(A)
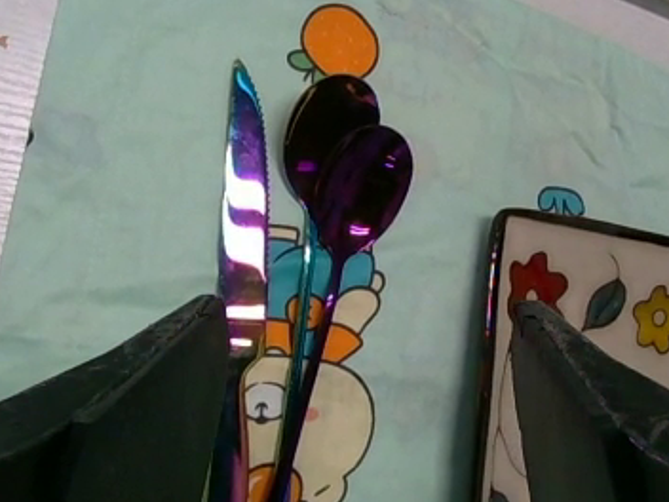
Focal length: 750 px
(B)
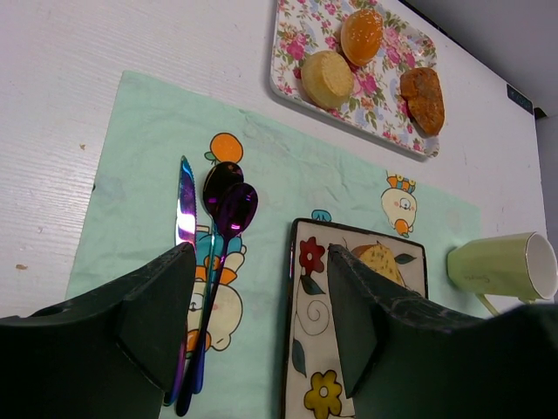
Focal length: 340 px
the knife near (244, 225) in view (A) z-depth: 11.7 inches.
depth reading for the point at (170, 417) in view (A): 4.4 inches.
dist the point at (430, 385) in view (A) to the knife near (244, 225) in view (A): 4.2 inches.
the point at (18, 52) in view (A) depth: 10.7 inches.
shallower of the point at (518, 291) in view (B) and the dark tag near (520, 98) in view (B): The point at (518, 291) in view (B).
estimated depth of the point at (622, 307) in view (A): 14.0 inches.
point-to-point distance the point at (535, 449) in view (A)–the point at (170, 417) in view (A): 2.3 inches.
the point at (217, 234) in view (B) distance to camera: 12.9 inches.
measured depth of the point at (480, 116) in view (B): 24.8 inches.
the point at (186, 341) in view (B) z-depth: 11.7 inches.
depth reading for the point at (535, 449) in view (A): 4.8 inches.
